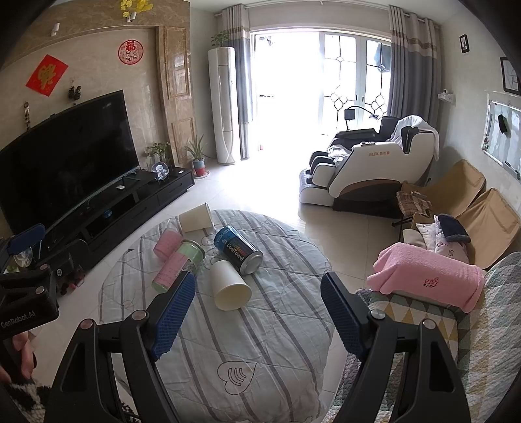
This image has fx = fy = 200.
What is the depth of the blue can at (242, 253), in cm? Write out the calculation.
Physical size ≈ 12.3 cm
Edge pixels: (219, 230), (257, 268)
Apparent size = √((257 − 219)² + (268 − 230)²) = 54 px
Distance = focal length × physical size ÷ apparent size = 200 × 12.3 ÷ 54 = 45.6 cm
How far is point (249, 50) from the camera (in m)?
2.020
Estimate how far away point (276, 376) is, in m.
0.260
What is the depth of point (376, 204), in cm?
168.2
